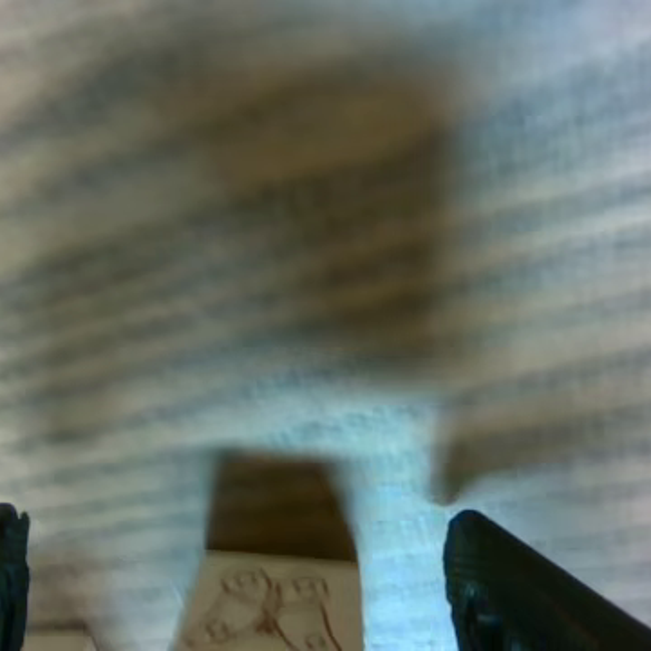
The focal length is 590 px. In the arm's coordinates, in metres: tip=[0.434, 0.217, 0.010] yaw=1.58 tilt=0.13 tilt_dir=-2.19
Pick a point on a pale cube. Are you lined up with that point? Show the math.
Pale cube: at (266, 612)
Where the gripper would land: (259, 484)
Gap right in the image: about 0.003 m
Gap up in the image: about -0.015 m
Image right, in the arm's axes = (cos(yaw), sin(yaw)) = (cos(1.58), sin(1.58)) = (-0.009, 1.000)
Image up, in the arm's axes = (-sin(yaw), cos(yaw)) = (-1.000, -0.009)
Move = gap right * image right + gap up * image up = 0.003 * (-0.009, 1.000) + (-0.015) * (-1.000, -0.009) = (0.015, 0.003) m
Target = tip + move = (0.434, 0.217) + (0.015, 0.003) = (0.449, 0.220) m
Length of the move = sqrt(0.015^2 + 0.003^2) = 0.015 m
Lined up (within 0.02 m)? 0.015 < 0.02, so yes
